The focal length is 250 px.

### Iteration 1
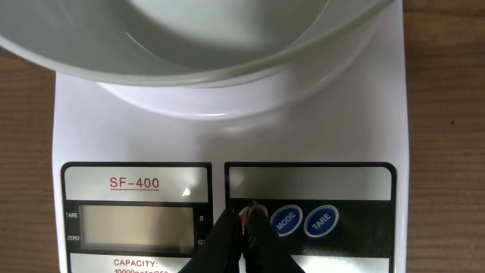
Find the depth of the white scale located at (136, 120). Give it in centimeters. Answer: 10.5
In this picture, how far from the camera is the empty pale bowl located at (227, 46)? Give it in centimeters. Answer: 8.8
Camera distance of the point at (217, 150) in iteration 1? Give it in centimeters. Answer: 10.2
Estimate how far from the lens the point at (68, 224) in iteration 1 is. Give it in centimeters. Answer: 10.9

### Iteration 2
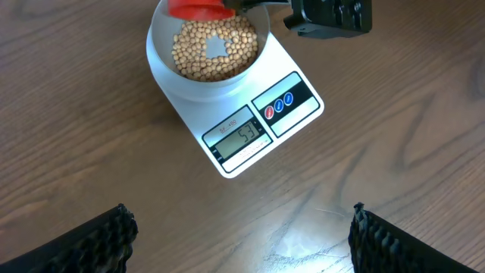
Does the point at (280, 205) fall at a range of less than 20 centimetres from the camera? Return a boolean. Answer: False
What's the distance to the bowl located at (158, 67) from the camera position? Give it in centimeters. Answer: 25.1
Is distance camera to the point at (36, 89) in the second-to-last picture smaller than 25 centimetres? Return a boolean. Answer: True
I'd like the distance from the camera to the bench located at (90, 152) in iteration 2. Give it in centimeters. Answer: 31.1
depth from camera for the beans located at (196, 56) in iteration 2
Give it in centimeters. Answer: 27.9
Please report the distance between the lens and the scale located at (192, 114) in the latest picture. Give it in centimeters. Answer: 29.2
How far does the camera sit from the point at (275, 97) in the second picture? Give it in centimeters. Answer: 29.9
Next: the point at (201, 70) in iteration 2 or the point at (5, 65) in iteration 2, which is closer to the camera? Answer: point at (201, 70) in iteration 2
